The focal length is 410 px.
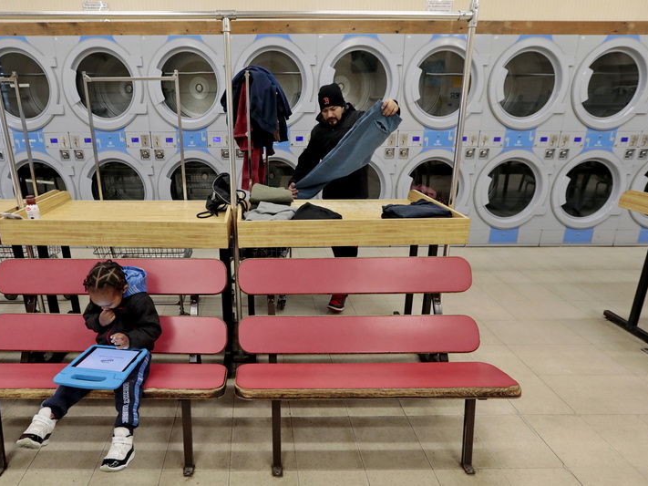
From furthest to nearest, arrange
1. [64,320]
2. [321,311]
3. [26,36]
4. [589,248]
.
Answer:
[589,248] → [26,36] → [321,311] → [64,320]

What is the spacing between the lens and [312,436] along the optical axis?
6.25 feet

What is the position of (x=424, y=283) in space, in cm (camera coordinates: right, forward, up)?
(50, 202, -20)

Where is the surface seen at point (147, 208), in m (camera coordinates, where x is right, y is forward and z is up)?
(-1.02, 2.36, 0.20)

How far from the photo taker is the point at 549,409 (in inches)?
82.6

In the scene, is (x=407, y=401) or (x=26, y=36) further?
(x=26, y=36)

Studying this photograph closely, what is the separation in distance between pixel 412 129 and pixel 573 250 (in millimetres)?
2323

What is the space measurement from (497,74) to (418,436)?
11.8 ft

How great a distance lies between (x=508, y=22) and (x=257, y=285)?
370 cm

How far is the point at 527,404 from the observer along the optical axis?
2.14m

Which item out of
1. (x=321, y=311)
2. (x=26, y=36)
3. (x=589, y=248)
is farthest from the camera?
(x=589, y=248)

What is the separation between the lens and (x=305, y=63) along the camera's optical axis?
3911 millimetres

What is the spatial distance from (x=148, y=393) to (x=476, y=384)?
1.28 metres

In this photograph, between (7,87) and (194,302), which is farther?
(7,87)

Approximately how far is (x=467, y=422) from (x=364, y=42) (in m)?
3.46

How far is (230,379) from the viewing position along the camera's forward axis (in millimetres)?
2284

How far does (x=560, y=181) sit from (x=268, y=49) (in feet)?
11.0

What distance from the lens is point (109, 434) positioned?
6.13 ft

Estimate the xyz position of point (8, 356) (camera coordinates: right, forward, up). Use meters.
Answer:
(-1.88, 2.45, -0.67)

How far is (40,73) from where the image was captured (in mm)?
4079

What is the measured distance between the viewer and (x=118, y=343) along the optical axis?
1707 millimetres

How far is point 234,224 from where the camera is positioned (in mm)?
2139

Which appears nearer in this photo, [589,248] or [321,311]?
[321,311]
